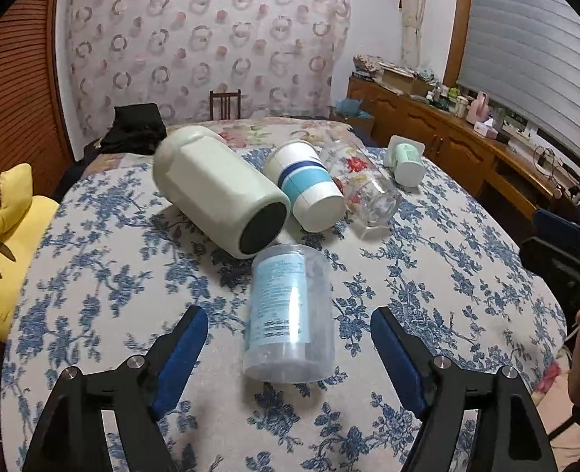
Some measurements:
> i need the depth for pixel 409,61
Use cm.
About 164.2 cm from the camera.
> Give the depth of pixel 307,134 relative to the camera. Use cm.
I'd estimate 131.1 cm.
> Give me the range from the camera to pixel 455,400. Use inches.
It's roughly 1.9 in from the lens.
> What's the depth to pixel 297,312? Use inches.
Its depth is about 5.7 in.
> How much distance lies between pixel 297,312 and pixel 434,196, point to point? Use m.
They're about 0.307 m apart.
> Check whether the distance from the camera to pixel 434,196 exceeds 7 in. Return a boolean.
true
